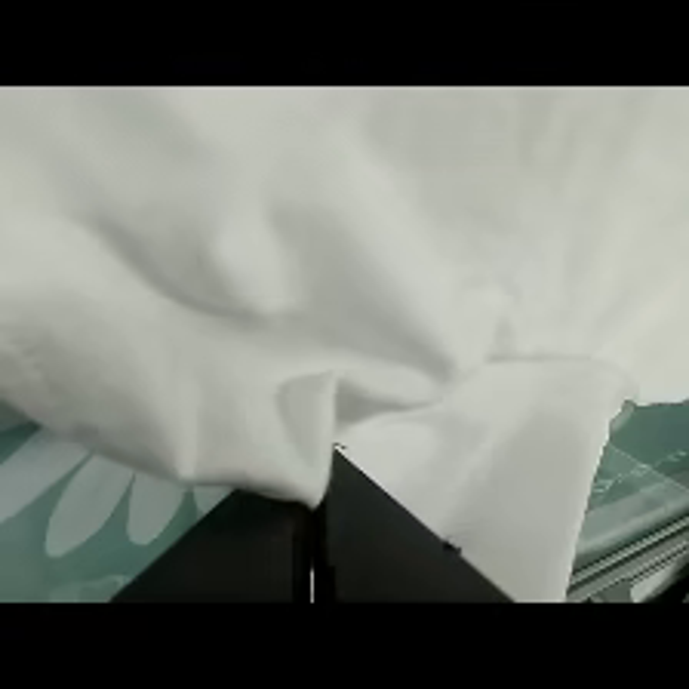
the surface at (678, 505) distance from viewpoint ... 0.450 m
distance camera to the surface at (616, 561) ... 0.436 m
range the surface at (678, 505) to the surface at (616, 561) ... 0.054 m
